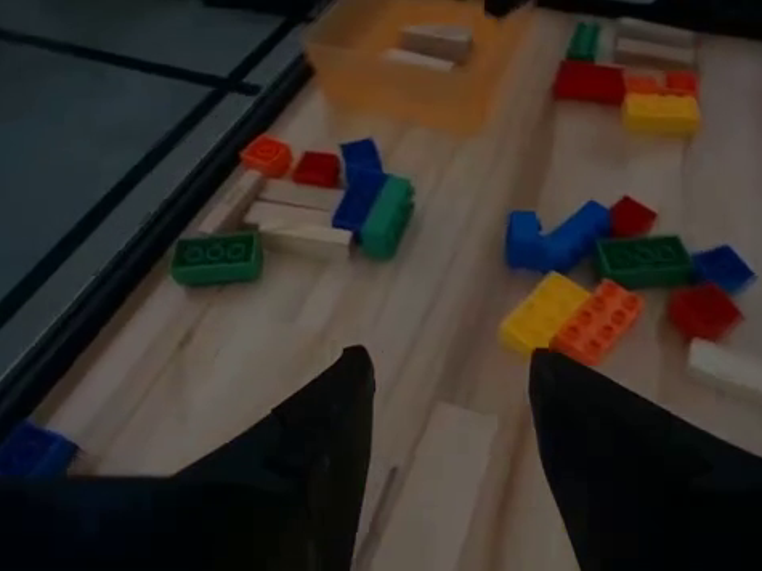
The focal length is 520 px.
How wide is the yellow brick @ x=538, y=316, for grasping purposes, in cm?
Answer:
2.9 cm
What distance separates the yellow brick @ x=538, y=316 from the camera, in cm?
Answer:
35.5 cm
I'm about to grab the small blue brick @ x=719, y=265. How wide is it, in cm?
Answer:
3.6 cm
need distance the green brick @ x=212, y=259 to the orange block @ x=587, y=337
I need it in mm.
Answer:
277 mm
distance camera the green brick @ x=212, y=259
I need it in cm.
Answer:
39.2 cm
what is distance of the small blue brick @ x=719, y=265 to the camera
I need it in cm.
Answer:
37.3 cm
